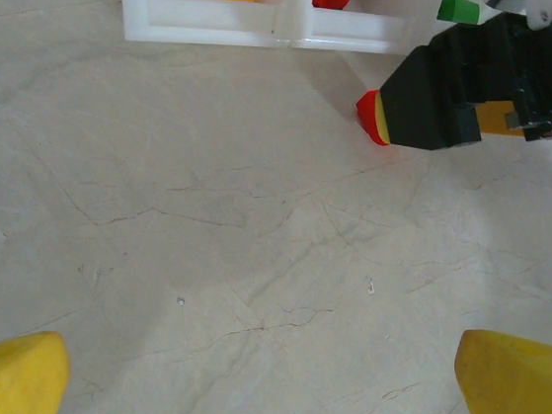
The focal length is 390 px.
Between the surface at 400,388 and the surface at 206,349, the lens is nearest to the surface at 206,349.
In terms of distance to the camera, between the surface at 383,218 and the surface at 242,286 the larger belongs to the surface at 383,218.
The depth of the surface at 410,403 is 0.267 m.
